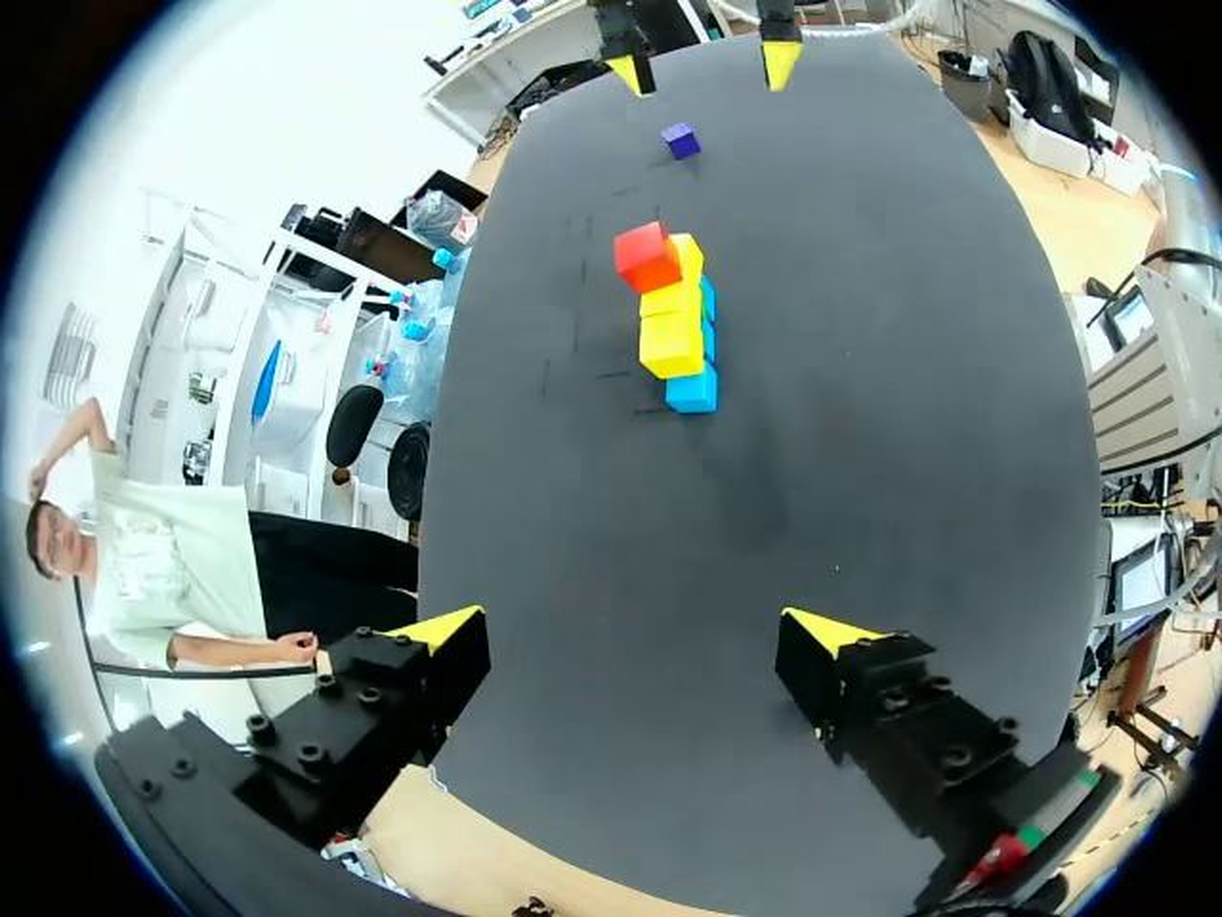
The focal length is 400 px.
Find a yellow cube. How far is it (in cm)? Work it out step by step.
Position in the image: (673, 342)
Edges: (668, 313), (673, 376)
Size in pixels = sqrt((673 - 668)^2 + (376 - 313)^2) = 63 px
Real size: about 3.8 cm
Depth = focal length * real size / size in pixels = 400 * 3.8 / 63 = 24.1 cm
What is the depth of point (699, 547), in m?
0.288
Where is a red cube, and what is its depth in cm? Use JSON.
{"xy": [646, 258], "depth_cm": 20.4}
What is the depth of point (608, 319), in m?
0.358
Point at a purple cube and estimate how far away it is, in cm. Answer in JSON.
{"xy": [680, 138], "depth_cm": 32.3}
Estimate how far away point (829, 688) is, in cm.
7.0
